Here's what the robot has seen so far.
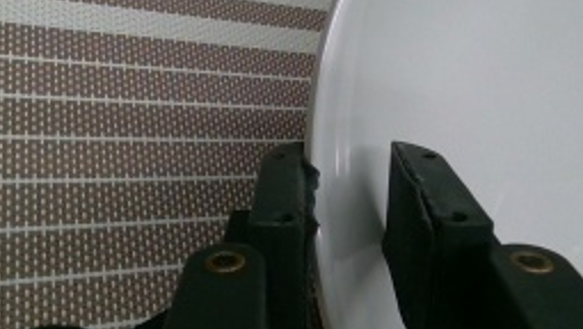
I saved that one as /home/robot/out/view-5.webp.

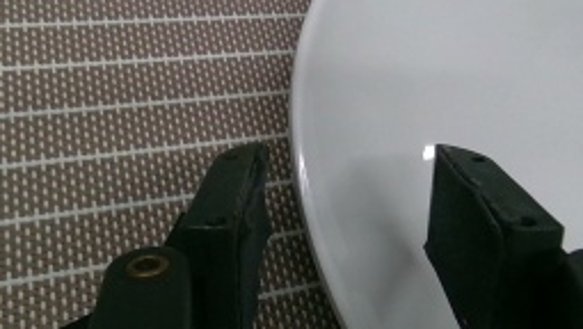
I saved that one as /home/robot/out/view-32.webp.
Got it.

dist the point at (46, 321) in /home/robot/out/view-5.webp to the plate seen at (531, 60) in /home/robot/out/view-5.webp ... 0.164m
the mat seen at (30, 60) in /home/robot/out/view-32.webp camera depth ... 0.121m
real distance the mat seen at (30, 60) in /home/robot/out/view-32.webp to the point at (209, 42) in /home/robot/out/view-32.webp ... 0.043m
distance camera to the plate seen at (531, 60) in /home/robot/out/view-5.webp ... 0.166m
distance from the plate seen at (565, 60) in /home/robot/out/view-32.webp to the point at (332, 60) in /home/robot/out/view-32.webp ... 0.087m
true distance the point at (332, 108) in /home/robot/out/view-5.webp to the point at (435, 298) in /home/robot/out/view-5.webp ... 0.045m
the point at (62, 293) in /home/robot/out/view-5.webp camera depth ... 0.121m
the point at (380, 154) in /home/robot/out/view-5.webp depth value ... 0.118m
